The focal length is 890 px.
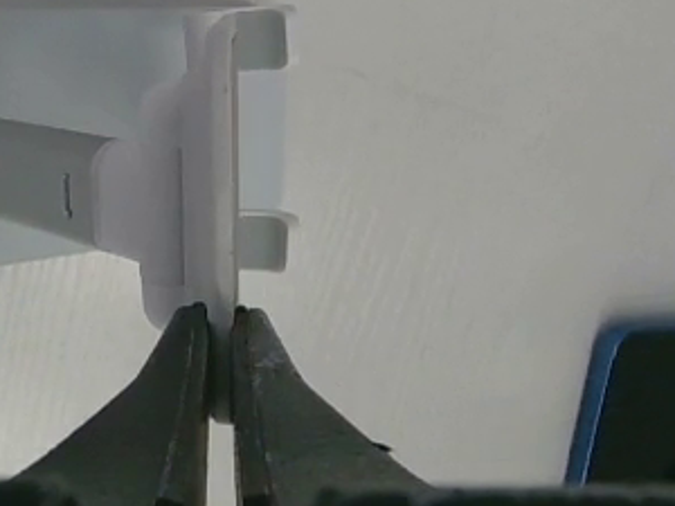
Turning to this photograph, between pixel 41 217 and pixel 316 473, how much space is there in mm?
118

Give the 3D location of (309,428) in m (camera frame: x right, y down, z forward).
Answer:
(-0.003, 0.018, 0.092)

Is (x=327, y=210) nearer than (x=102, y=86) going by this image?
No

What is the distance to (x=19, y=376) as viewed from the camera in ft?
0.83

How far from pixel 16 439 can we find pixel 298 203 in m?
0.11

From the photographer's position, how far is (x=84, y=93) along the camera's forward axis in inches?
9.29

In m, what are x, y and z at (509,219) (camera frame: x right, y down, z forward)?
(0.062, -0.013, 0.334)

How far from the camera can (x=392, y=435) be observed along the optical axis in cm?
33.2

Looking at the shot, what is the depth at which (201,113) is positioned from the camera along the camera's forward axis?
0.13 m

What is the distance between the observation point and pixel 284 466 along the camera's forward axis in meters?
0.08

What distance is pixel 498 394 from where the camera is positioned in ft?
1.16

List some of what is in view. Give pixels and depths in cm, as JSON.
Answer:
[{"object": "phone stand", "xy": [82, 154], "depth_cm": 16.7}]

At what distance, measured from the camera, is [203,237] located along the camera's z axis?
13.8cm

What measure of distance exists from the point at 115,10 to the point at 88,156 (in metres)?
0.09

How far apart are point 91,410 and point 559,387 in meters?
0.20

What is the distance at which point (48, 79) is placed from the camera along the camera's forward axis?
231 millimetres

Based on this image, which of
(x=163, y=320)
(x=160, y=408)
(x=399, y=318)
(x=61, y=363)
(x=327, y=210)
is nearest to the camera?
(x=160, y=408)

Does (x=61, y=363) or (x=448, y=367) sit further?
(x=448, y=367)
